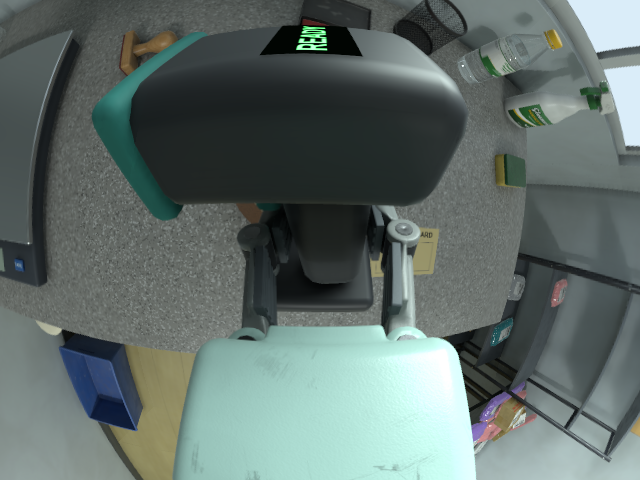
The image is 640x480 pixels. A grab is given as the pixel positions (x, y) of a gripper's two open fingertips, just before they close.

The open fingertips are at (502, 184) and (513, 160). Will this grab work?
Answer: No

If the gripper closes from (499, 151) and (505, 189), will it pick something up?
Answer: Yes

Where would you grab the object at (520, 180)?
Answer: [[506, 152], [508, 191]]

